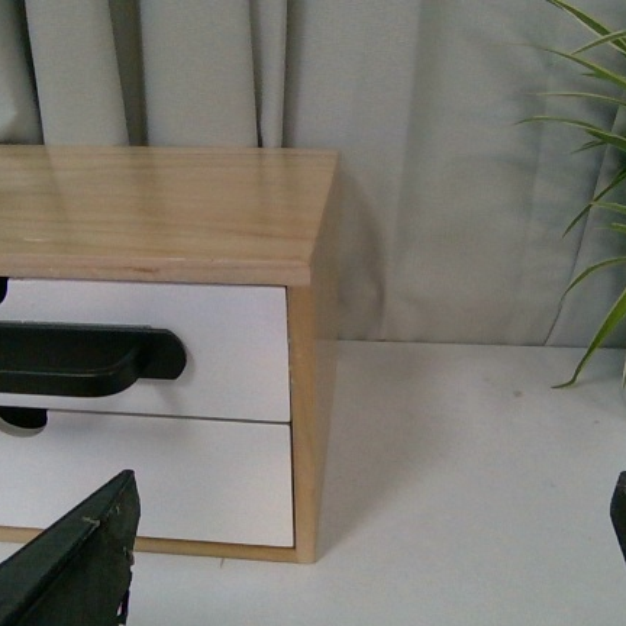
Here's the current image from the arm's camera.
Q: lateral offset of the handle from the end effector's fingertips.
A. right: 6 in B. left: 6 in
B. left: 6 in
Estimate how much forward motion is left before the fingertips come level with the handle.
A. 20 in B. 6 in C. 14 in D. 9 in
B. 6 in
